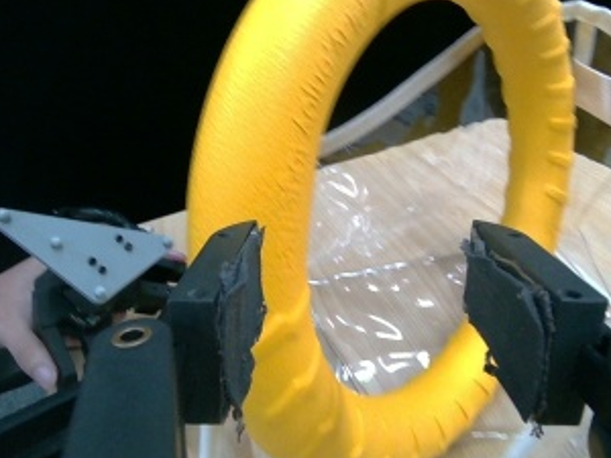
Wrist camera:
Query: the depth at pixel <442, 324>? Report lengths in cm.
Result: 34.5cm
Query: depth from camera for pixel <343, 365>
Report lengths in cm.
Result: 33.0cm
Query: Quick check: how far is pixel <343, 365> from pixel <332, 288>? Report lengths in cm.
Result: 8.3cm
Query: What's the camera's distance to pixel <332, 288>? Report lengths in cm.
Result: 39.6cm
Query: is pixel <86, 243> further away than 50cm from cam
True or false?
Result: false
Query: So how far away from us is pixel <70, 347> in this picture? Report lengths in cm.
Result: 27.4cm
